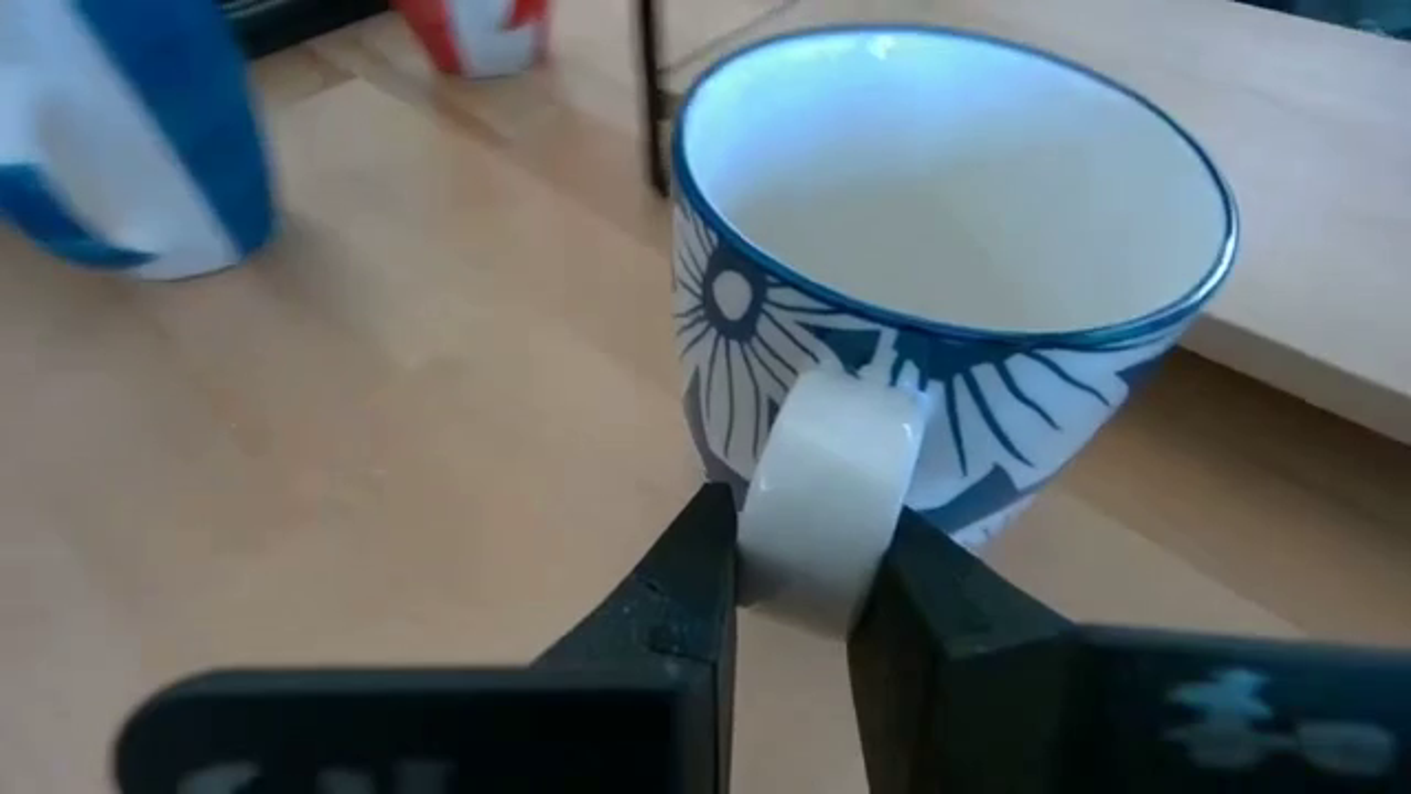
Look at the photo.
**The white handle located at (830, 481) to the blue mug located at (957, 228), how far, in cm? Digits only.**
8

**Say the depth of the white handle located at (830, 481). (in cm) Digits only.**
8

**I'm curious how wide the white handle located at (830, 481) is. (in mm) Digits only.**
17

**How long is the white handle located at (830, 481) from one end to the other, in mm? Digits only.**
30

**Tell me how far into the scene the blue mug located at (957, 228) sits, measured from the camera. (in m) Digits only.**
0.14

